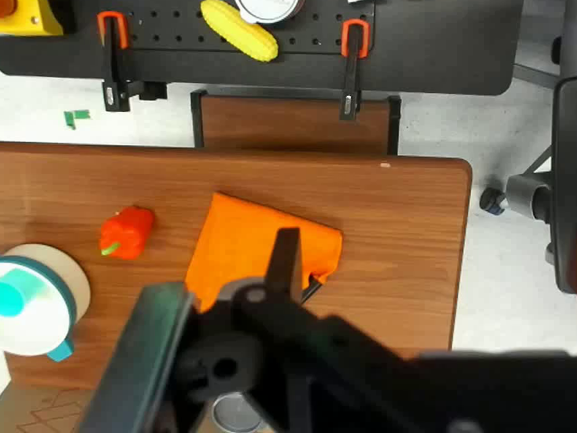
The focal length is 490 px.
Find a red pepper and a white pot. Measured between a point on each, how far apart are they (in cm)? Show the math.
Red pepper: pixel (127, 231), depth ≈ 53.4 cm
White pot: pixel (65, 270), depth ≈ 58.7 cm
Gap in the image plane ≈ 11.0 cm
Depth gap = 58.7 − 53.4 = 5.3 cm
Straight-line distance = √(gap in the image plane² + depth gap²) = √(11.0² + 5.3²) = 12.2 cm
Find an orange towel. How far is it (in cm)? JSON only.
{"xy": [252, 235], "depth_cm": 57.6}
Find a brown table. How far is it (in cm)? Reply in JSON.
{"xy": [405, 251], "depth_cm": 58.1}
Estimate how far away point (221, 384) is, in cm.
11.4
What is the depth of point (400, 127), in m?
1.28
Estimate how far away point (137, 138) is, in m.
1.31
